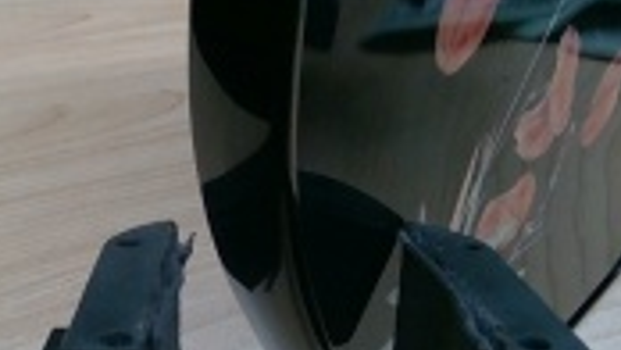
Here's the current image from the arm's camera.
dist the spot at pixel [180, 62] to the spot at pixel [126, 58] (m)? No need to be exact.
0.02 meters
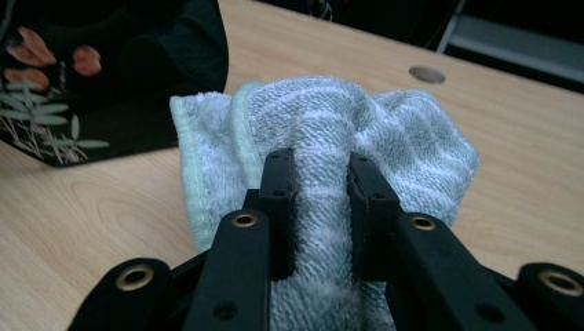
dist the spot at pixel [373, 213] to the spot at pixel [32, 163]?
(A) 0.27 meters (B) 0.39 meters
A
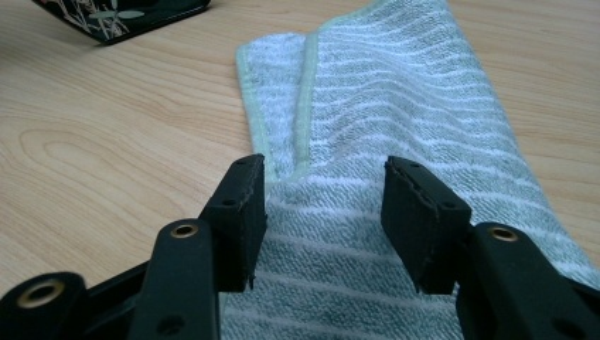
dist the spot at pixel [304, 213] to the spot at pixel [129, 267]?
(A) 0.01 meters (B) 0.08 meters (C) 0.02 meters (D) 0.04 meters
B
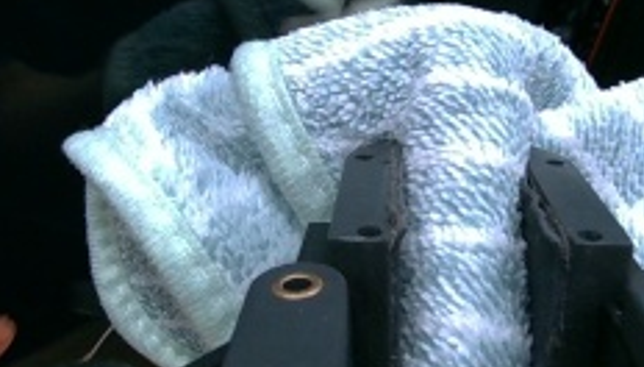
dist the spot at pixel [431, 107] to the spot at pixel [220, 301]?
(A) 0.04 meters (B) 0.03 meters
A
